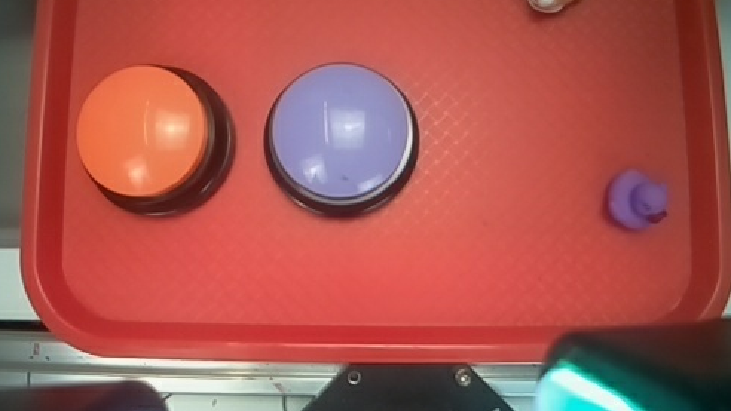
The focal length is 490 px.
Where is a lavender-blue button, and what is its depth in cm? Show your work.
Position in the image: (339, 134)
Edges: (266, 137), (415, 137)
Apparent size = 415 - 266 = 149 px
True size ≈ 8.0 cm
Distance = focal length · true size / apparent size = 490 · 8.0 / 149 = 26.3 cm
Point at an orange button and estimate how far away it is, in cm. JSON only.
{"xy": [143, 134], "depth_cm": 25.1}
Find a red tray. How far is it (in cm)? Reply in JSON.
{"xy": [357, 301], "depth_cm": 28.5}
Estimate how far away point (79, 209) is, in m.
0.282
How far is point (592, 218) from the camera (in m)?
0.291
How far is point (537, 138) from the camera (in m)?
0.293
